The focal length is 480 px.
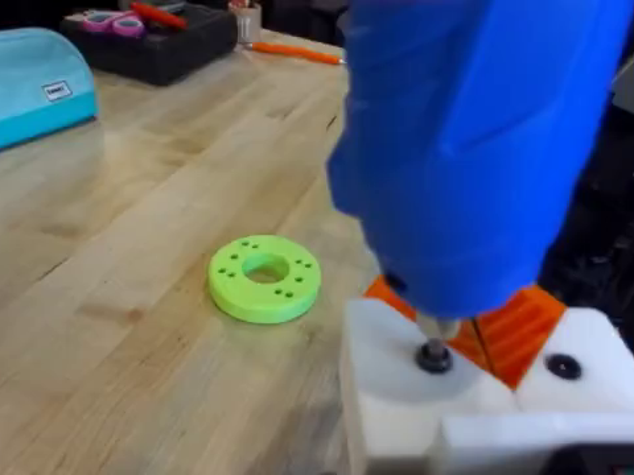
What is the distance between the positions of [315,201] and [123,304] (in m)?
0.219

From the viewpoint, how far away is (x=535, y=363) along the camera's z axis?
3.59 inches

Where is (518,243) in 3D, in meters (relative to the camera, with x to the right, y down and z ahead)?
(0.033, 0.001, 0.077)

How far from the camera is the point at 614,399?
0.083 m

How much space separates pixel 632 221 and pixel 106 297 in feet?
1.577

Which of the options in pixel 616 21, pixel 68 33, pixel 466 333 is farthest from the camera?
pixel 68 33

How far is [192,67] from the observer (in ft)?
2.415

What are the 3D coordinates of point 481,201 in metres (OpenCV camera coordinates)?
(0.024, -0.005, 0.070)

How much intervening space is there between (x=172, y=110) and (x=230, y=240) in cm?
28.0

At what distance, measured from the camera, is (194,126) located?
60.5 cm

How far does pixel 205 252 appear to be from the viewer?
1.378ft

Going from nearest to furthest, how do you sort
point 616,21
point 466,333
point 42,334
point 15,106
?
point 616,21 < point 466,333 < point 42,334 < point 15,106

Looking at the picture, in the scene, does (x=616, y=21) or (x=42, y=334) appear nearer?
(x=616, y=21)

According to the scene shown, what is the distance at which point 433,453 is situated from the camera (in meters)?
0.075

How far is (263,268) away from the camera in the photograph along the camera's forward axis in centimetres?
40.2

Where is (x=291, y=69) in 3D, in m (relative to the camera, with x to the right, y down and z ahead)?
(-0.043, -0.282, 0.810)

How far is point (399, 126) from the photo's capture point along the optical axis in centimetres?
6.9

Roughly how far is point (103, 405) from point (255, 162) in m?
0.322

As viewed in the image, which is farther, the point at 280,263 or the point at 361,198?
the point at 280,263

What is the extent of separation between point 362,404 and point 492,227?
0.038m

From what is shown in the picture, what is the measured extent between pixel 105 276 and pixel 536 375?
359mm

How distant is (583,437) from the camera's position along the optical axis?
0.236 ft

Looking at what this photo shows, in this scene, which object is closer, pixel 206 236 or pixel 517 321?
pixel 517 321
